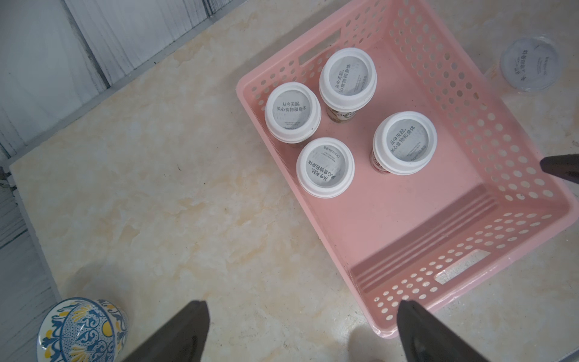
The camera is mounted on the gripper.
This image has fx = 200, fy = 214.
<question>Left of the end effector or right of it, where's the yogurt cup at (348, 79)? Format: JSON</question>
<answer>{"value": "right"}</answer>
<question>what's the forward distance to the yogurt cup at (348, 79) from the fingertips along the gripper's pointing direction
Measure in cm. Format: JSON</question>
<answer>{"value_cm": 21.5}</answer>
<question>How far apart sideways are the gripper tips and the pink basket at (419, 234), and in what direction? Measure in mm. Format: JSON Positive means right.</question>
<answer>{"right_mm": 181}</answer>
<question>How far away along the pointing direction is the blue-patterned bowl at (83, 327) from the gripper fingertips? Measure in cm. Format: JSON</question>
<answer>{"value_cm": 13.1}</answer>
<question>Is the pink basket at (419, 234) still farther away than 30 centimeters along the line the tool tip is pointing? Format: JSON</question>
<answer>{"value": false}</answer>
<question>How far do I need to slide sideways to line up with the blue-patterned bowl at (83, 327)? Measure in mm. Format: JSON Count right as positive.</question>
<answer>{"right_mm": -335}</answer>
